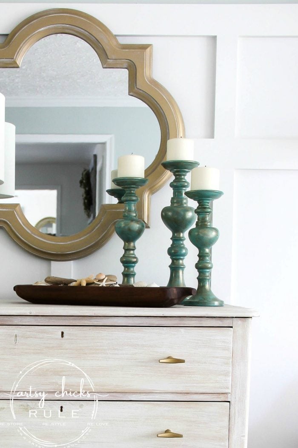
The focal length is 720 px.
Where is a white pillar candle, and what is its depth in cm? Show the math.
Pixel: (204, 178)
Opposite edges: (191, 179), (219, 178)
Apparent size = sqrt((219 - 191)**2 + (179 - 178)**2) = 28 px
Real size ~ 7.6 cm
Depth = focal length * real size / apparent size = 720 * 7.6 / 28 = 195.4 cm
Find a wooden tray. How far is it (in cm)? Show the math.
Pixel: (103, 295)
Opposite edges: (16, 292), (195, 292)
Apparent size = 195 - 16 = 179 px
Real size ~ 45.3 cm
Depth = focal length * real size / apparent size = 720 * 45.3 / 179 = 182.2 cm
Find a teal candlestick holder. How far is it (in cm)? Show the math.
Pixel: (178, 218)
Opposite edges: (176, 286), (180, 160)
Apparent size = sqrt((180 - 176)**2 + (286 - 160)**2) = 126 px
Real size ~ 34.5 cm
Depth = focal length * real size / apparent size = 720 * 34.5 / 126 = 197.1 cm
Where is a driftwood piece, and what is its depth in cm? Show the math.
Pixel: (58, 280)
Opposite edges: (44, 280), (75, 281)
Apparent size = sqrt((75 - 44)**2 + (281 - 280)**2) = 31 px
Real size ~ 8.4 cm
Depth = focal length * real size / apparent size = 720 * 8.4 / 31 = 195.1 cm
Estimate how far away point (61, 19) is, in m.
2.216
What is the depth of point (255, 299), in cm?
224.6
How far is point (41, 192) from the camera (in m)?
2.211
